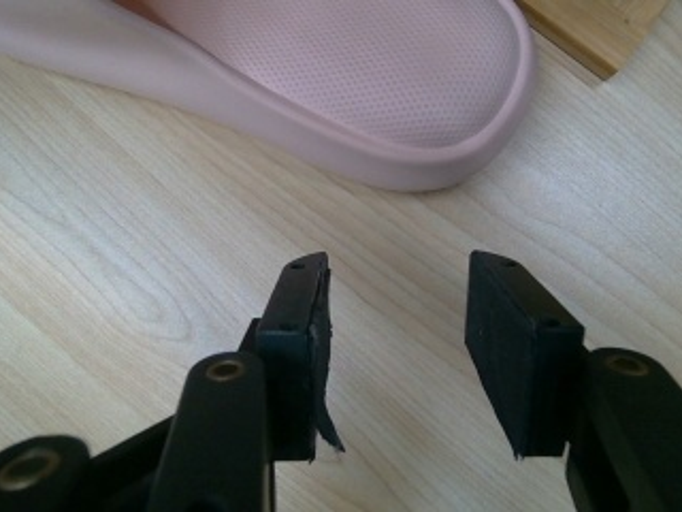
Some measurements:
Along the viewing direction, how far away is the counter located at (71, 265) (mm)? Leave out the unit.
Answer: 190
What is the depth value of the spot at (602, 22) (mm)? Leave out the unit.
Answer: 174
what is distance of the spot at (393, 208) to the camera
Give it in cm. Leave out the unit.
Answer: 18.4
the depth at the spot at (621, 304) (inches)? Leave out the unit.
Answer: 7.0
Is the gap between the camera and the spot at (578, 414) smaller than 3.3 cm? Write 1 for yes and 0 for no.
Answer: 0
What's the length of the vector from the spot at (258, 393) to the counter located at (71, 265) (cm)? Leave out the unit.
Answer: 15.8
